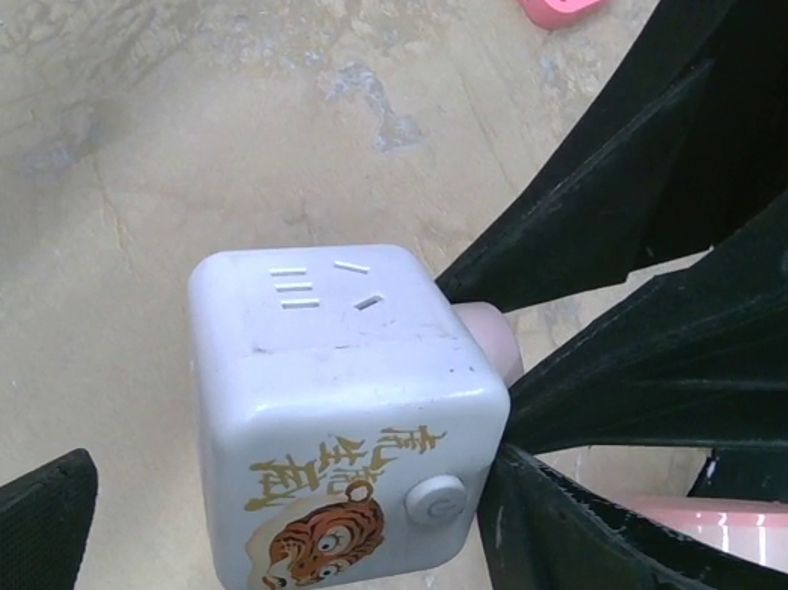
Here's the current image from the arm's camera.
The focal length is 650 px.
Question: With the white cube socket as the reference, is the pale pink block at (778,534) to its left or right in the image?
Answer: right

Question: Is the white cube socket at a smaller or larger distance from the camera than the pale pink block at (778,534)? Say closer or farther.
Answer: closer

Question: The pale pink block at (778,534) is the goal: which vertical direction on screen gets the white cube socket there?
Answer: down

